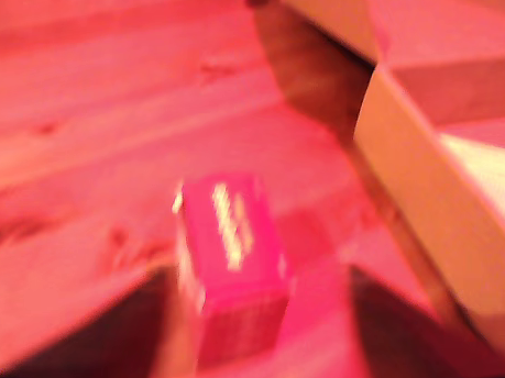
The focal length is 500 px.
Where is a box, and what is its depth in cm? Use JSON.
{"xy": [235, 280], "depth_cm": 21.2}
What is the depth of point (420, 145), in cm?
30.4
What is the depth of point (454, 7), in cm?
49.3
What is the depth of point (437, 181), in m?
0.29
